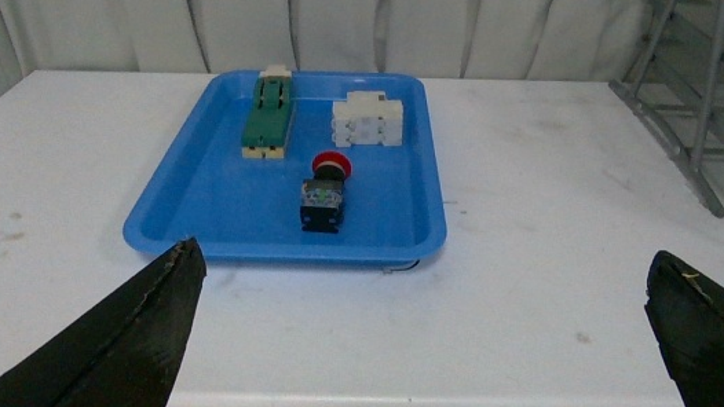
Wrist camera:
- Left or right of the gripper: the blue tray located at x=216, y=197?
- Looks like left.
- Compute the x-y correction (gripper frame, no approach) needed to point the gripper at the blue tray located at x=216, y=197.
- You'd move 0.151 m left and 0.246 m down.
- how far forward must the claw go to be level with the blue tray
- 0.343 m.
